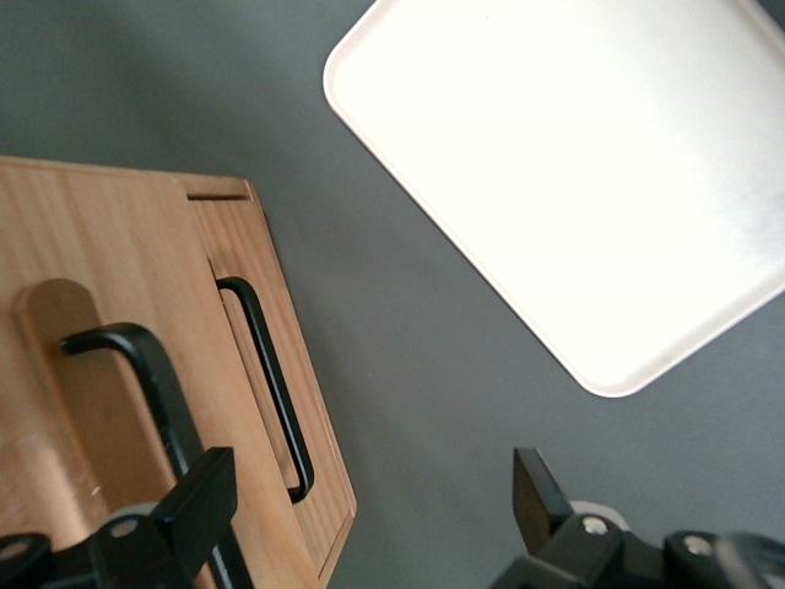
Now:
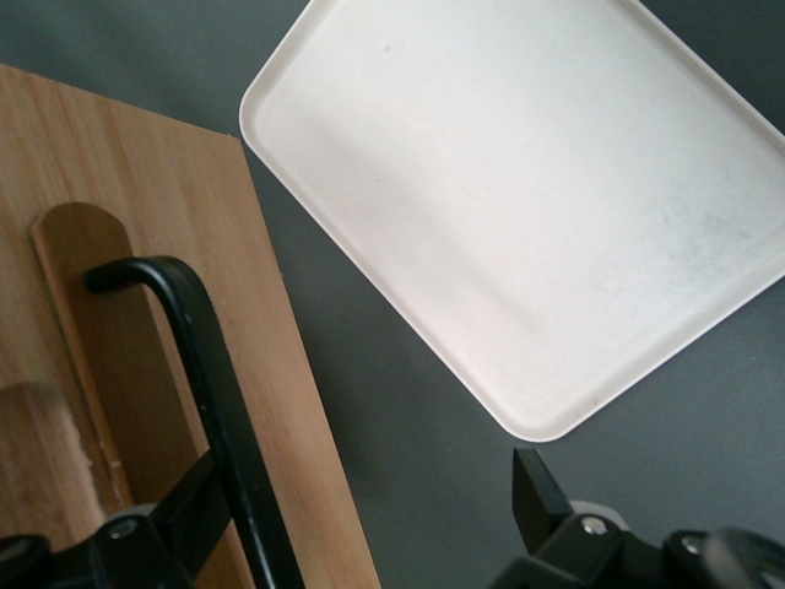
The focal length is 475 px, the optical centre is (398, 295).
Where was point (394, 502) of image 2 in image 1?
[464, 458]
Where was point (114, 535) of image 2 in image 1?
on the gripper
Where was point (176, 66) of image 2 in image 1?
[250, 15]
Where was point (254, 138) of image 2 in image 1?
[339, 97]
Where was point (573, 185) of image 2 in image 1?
[664, 161]
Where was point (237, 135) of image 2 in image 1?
[319, 93]
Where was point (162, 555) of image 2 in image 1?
on the gripper
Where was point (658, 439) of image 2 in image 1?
[718, 392]
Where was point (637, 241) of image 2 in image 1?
[718, 214]
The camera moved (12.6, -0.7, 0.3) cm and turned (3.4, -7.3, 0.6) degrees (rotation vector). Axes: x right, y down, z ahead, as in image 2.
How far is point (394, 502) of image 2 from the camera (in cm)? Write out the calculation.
In image 1: (464, 458)
Lens distortion: small
With the camera's turn undone = (464, 458) rotated by (-3.4, 7.3, -0.6) degrees = (531, 494)
Shift in x = 531 - 394 = 137 px
Pixels from centre = 531 - 398 = 133 px
Depth = (focal length * move right - pixels from centre * move ahead) / shift = (475 * 12.6 - 133 * 0.3) / 137 = (5985 - 39.9) / 137 = 5945.1 / 137 = 43.4 cm
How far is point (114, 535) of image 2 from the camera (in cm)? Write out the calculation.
In image 1: it moves with the camera, so can't triangulate
Depth by eye ~ 9.5 cm
